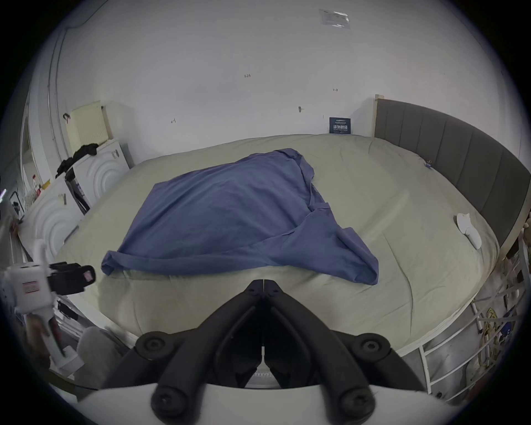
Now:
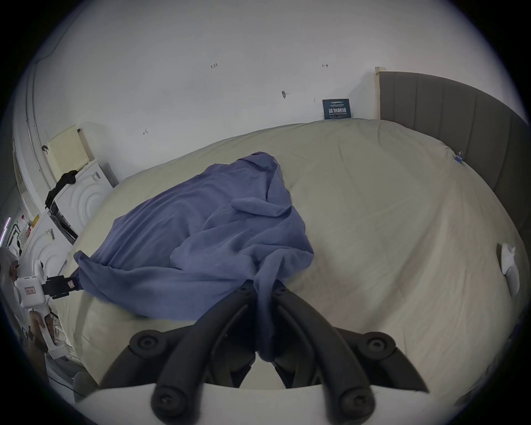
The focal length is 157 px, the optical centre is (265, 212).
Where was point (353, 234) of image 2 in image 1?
[349, 193]
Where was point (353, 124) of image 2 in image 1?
[352, 139]
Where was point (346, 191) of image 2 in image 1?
[344, 175]
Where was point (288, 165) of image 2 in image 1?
[307, 160]
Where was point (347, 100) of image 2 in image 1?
[349, 120]
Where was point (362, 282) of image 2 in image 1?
[356, 211]
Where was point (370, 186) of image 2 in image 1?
[359, 174]
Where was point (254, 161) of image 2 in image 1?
[287, 154]
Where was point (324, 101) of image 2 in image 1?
[331, 118]
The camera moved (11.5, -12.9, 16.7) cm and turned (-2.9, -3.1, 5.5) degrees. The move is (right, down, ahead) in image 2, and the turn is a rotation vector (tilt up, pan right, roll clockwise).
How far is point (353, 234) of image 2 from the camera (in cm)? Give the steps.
In image 1: (349, 193)
Lens distortion: too large to triangulate
Depth ≈ 21.0 cm
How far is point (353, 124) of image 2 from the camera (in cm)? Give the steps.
In image 1: (352, 139)
Lens distortion: too large to triangulate
Depth ≈ 58.8 cm
